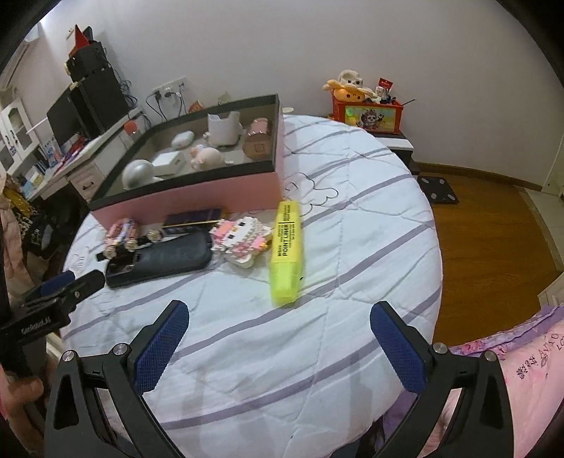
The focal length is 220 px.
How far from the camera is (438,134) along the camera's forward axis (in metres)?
1.01

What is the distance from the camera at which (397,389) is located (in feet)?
0.36

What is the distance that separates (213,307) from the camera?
17.3 cm

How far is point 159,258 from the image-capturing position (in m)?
0.20

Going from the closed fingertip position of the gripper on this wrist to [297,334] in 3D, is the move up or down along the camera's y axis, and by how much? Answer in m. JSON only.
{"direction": "down", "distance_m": 0.032}

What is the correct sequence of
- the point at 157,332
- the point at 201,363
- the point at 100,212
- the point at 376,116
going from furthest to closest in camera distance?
the point at 376,116, the point at 100,212, the point at 201,363, the point at 157,332

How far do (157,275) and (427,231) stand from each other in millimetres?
279

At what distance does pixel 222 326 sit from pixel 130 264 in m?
0.14

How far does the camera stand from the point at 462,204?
104.9 centimetres

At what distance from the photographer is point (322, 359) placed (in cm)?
13.4

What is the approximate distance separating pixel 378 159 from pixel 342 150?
0.173ft

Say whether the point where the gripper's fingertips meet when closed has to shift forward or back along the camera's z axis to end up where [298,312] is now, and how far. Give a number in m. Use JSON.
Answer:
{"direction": "forward", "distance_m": 0.030}

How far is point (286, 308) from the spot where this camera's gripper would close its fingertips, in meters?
0.04

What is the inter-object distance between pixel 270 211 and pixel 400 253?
0.14m

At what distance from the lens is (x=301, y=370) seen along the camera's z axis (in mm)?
131

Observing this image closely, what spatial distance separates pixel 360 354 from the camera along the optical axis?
131 millimetres

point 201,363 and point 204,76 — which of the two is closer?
point 201,363

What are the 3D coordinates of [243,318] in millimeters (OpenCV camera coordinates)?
(-27, 61, 163)

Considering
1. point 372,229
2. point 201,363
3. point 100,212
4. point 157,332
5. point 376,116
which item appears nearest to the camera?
point 157,332

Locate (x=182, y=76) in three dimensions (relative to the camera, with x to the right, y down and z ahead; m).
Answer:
(-0.540, -0.930, 0.873)

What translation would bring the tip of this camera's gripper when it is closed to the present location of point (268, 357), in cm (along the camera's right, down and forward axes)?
(-0.8, 4.6, 1.2)

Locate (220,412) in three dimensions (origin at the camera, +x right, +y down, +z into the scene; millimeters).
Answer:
(-42, 124, 117)

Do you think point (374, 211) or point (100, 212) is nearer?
point (374, 211)

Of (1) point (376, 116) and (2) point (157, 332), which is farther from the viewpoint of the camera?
(1) point (376, 116)

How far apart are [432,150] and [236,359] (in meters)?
1.64

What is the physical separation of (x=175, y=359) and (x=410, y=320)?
0.19 m

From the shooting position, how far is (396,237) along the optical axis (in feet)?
0.60
